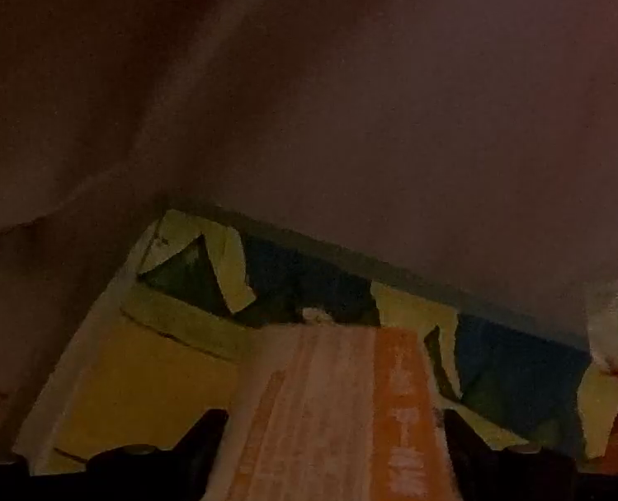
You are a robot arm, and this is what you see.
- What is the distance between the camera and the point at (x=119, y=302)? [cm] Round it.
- Roughly 24 cm
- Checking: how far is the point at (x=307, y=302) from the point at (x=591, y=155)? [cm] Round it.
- Roughly 19 cm
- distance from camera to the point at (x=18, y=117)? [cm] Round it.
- Roughly 21 cm
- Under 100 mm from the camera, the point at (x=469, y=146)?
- No
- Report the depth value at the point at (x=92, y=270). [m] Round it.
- Roughly 0.26 m
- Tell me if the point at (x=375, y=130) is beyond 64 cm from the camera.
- No
